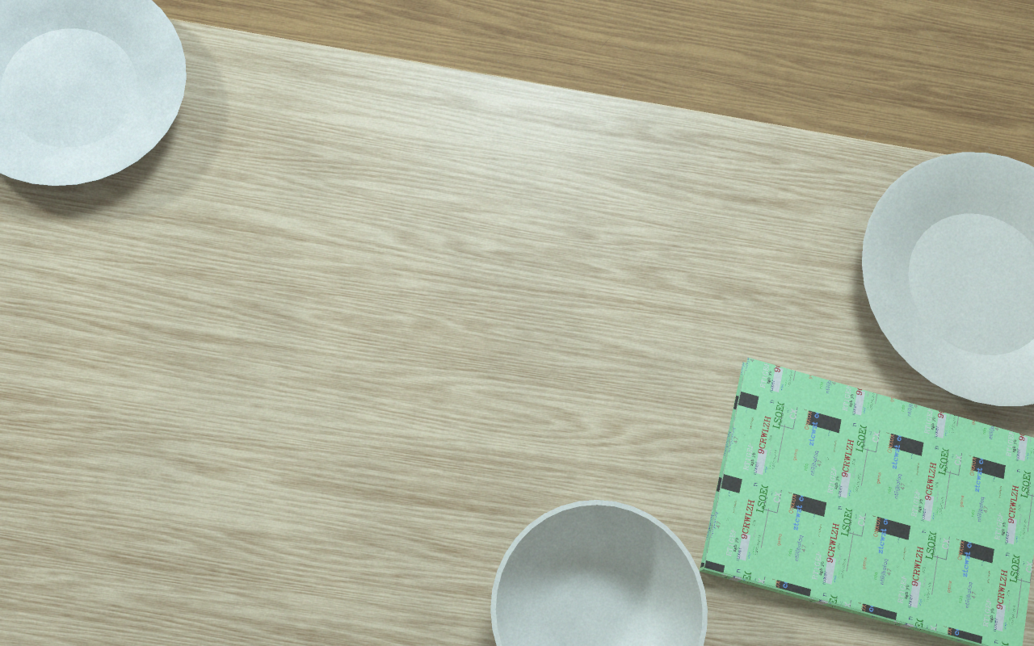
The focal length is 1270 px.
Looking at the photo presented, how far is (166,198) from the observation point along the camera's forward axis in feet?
2.731

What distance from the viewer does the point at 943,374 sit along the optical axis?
839 millimetres

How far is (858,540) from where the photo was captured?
80.5 cm

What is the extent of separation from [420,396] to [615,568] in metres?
0.164

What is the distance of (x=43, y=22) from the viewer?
851mm

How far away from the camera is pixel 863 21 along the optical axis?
66.20 inches

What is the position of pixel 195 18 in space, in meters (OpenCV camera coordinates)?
(-0.397, -0.377, 1.575)

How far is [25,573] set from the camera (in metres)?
0.755

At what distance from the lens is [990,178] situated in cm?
88.9

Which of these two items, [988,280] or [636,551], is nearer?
[636,551]

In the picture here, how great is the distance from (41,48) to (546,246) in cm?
36.2

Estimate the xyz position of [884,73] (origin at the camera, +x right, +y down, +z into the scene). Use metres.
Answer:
(0.479, -0.326, 1.662)

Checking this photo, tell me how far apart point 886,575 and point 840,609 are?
36 millimetres

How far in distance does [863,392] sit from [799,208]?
0.137m

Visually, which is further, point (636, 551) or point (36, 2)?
point (36, 2)

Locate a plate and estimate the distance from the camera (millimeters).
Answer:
[85,86], 844 millimeters

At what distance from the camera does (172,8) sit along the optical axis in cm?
157.5
